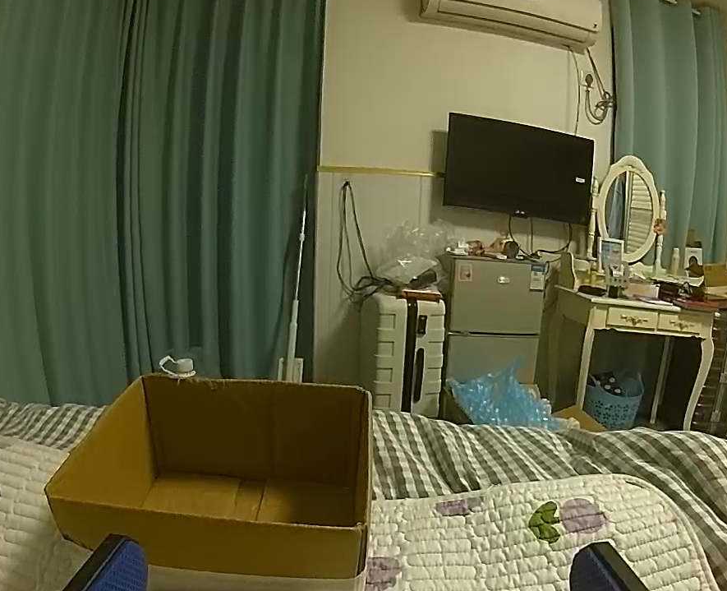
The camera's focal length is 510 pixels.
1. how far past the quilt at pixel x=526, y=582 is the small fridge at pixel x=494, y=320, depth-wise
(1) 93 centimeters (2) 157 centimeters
(2)
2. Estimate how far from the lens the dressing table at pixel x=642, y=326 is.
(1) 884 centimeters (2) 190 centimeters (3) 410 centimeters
(2)
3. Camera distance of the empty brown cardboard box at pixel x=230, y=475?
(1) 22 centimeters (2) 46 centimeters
(2)
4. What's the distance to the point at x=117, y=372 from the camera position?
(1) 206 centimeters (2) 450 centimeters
(1)
